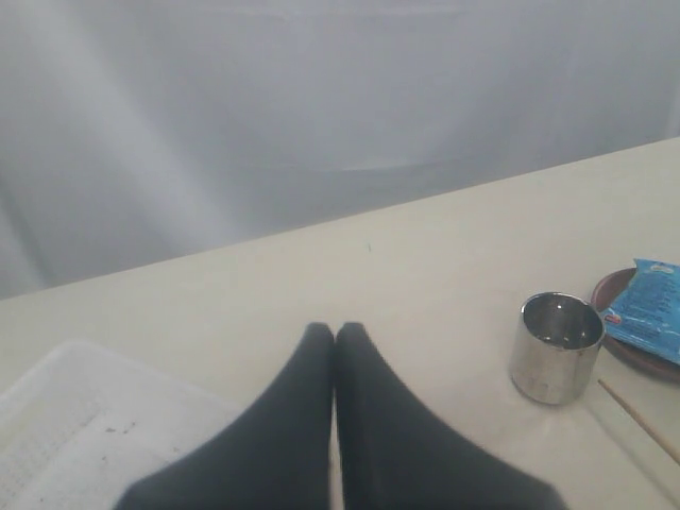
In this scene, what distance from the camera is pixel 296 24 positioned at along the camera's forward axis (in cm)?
82.6

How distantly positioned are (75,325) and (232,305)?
0.572 feet

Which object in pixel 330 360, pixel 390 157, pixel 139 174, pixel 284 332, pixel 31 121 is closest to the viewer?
pixel 330 360

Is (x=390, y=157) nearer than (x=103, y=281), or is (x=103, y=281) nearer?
(x=103, y=281)

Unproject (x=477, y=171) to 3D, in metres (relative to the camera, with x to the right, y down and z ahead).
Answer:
(0.289, -0.125, 1.082)

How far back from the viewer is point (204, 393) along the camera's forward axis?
0.400 meters

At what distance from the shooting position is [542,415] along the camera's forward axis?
0.460 meters

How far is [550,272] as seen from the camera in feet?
1.984

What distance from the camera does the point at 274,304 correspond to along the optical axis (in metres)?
0.596

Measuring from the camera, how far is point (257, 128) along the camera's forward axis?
0.897 m

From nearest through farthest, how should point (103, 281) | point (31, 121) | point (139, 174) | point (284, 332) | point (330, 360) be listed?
point (330, 360) → point (284, 332) → point (103, 281) → point (31, 121) → point (139, 174)

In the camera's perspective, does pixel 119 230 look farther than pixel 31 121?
Yes

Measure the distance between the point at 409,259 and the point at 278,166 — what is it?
1.308ft

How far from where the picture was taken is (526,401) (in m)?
0.472

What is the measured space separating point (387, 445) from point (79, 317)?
0.620 m

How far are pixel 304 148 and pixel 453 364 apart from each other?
548 millimetres

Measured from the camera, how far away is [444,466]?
0.061 meters

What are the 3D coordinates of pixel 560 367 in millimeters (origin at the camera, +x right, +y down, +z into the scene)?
(180, 110, 427)

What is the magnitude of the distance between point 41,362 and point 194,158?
0.509 metres

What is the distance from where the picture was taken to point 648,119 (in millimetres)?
1103

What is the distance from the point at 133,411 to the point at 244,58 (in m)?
0.565

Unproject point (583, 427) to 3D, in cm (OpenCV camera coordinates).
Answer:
(20.9, 16.6, 44.9)

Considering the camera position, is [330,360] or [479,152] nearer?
[330,360]
